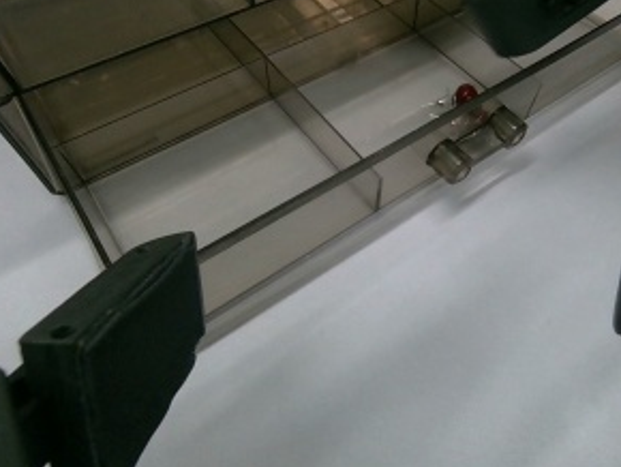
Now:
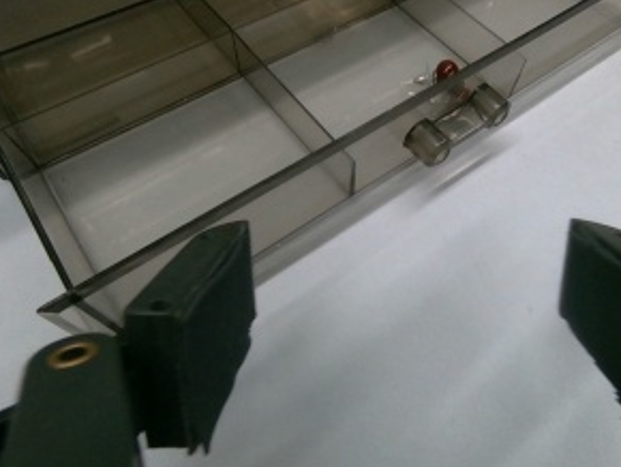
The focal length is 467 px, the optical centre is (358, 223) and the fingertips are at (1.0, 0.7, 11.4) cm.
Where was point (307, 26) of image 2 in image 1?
[332, 52]
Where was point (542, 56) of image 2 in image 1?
[557, 80]
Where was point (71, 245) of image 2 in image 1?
[115, 253]
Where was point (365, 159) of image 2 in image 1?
[390, 176]
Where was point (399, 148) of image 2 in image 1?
[422, 166]
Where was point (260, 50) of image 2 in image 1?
[290, 74]
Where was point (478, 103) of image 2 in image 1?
[497, 125]
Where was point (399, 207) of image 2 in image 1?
[424, 220]
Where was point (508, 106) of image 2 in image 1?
[525, 126]
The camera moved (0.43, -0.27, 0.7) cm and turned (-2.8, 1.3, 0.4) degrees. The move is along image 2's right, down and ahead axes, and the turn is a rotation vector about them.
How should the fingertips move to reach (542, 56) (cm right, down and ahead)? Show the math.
Match in image 1: (557, 80)
Lens distortion: small
Corrected for the turn = (557, 80) rotated by (2.8, -1.3, -0.4) degrees = (547, 55)
Shift in x = 547 − 542 = 5 px, too small to triangulate
Estimated depth ≈ 15.8 cm
Right of the camera = (x − centre x) × depth ÷ focal length = (542 − 358) × 15.8 ÷ 467 = 6.2 cm
Down from the camera = (y − centre y) × depth ÷ focal length = (56 − 223) × 15.8 ÷ 467 = -5.7 cm
Offset = (right, down, depth) − fingertips = (6.2, -5.7, 15.8) − (1.0, 0.7, 11.4) = (5.2, -6.4, 4.4) cm
Would the fingertips close on that exact spot? no
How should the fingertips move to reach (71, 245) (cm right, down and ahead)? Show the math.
Match in image 1: (115, 253)
Lens distortion: small
Corrected for the turn = (115, 253) rotated by (2.8, -1.3, -0.4) degrees = (102, 232)
Shift in x = 102 − 71 = 31 px
Pixels from centre = 102 − 358 = -256 px
Depth = (focal length × move right − pixels from centre × move ahead) ÷ shift = (467 × 0.43 − (-256) × 0.7) ÷ 31 = (200.81 − (-179.2)) ÷ 31 = 380.01 ÷ 31 = 12.3 cm
Right of the camera = (x − centre x) × depth ÷ focal length = (71 − 358) × 12.3 ÷ 467 = -7.6 cm
Down from the camera = (y − centre y) × depth ÷ focal length = (245 − 223) × 12.3 ÷ 467 = 0.6 cm
Offset = (right, down, depth) − fingertips = (-7.6, 0.6, 12.3) − (1.0, 0.7, 11.4) = (-8.6, -0.1, 0.9) cm
Would the fingertips close on that exact spot? no
